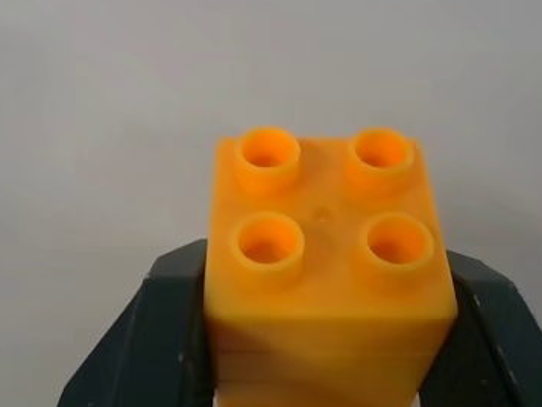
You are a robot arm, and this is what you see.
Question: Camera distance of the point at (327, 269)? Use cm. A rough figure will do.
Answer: 8

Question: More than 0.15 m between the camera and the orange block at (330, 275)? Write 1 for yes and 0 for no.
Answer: 0

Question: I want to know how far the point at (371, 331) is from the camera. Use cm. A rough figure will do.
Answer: 7

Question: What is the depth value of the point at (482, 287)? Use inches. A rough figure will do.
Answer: 3

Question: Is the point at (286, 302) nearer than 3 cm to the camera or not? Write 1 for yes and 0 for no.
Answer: 0

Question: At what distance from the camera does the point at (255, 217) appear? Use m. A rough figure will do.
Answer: 0.08

